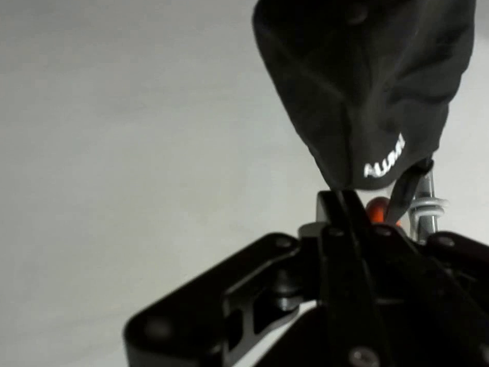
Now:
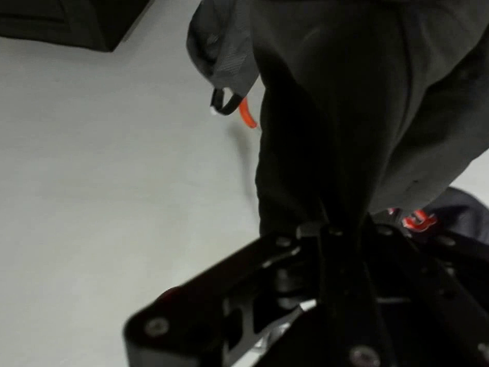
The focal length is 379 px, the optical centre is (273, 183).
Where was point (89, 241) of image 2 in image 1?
[162, 154]
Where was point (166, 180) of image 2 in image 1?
[225, 70]
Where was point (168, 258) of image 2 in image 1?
[255, 159]
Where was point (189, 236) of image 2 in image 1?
[271, 131]
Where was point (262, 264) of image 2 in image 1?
on the gripper
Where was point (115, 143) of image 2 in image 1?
[153, 35]
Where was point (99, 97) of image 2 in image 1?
out of view
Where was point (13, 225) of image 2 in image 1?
[74, 151]
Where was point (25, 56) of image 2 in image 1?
out of view
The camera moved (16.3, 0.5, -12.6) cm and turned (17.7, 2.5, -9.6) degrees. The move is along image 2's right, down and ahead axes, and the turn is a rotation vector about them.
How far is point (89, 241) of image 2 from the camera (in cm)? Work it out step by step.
Match in image 1: (162, 154)
Lens distortion: small
With the camera's turn undone = (162, 154) rotated by (-17.7, -2.5, 9.6) degrees = (138, 252)
Parallax in x = 138 - 89 = 49 px
Pixels from centre = 138 - 273 = -135 px
Depth = (focal length * move right - pixels from centre * move ahead) / parallax = (379 * 16.3 - (-135) * (-12.6)) / 49 = (6177.7 - 1701) / 49 = 4476.7 / 49 = 91.4 cm
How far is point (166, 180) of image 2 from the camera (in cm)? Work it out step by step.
Match in image 1: (225, 70)
Lens distortion: small
With the camera's turn undone = (225, 70) rotated by (-17.7, -2.5, 9.6) degrees = (220, 182)
Parallax in x = 220 - 166 = 54 px
Pixels from centre = 220 - 273 = -53 px
Depth = (focal length * move right - pixels from centre * move ahead) / parallax = (379 * 16.3 - (-53) * (-12.6)) / 54 = (6177.7 - 667.8) / 54 = 5509.9 / 54 = 102.0 cm
